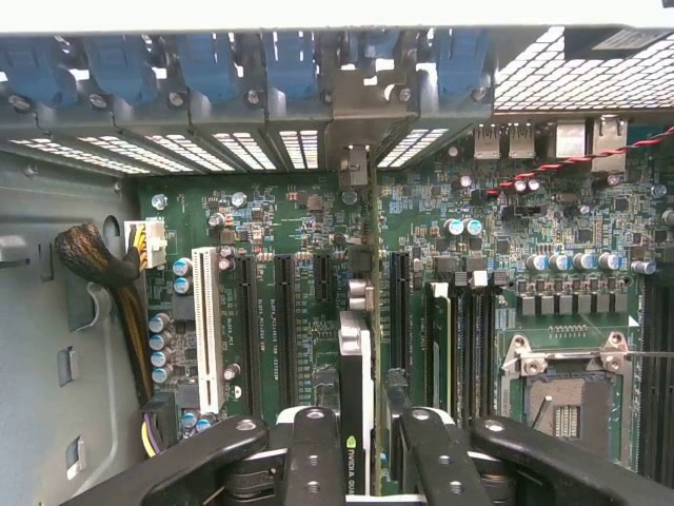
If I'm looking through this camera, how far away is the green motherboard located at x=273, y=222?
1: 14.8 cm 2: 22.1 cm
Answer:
2
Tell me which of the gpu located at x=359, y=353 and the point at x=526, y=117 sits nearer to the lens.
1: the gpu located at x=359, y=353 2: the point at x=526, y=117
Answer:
1
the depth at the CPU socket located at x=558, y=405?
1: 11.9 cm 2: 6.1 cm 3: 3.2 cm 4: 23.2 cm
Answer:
4
